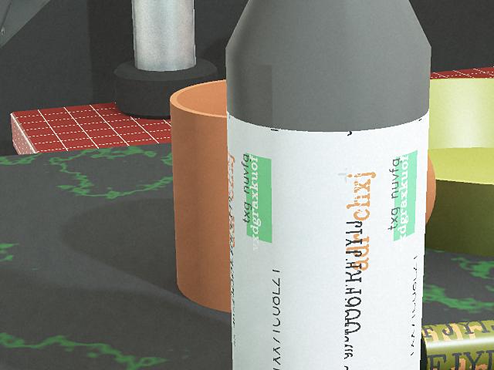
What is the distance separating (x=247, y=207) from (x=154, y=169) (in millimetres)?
351

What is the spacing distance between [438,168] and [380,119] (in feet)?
1.15

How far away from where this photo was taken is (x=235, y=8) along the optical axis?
934 millimetres

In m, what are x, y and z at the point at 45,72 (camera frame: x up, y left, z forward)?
(0.096, 0.172, 0.894)

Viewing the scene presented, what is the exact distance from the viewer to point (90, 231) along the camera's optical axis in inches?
22.15

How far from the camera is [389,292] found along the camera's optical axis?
1.071ft

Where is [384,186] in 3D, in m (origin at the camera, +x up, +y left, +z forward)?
(0.000, -0.041, 0.314)

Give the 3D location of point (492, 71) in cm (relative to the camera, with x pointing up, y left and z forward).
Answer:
(10.3, -22.3, 95.0)

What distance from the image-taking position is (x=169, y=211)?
1.942 feet

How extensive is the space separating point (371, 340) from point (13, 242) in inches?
10.79

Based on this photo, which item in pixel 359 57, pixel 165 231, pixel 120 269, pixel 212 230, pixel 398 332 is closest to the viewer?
pixel 359 57

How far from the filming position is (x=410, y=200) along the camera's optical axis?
1.060 feet

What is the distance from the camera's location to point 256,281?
33.1cm

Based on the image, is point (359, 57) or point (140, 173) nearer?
point (359, 57)

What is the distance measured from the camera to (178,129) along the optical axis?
0.46 m

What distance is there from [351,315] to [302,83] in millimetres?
75

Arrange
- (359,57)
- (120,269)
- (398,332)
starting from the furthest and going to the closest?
(120,269)
(398,332)
(359,57)

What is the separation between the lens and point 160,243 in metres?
0.54

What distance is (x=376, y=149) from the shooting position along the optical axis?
31.0cm

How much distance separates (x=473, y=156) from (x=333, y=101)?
39.0cm

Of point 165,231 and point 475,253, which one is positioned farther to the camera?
point 165,231

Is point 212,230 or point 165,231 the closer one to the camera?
point 212,230

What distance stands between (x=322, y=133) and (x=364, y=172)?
0.058 ft
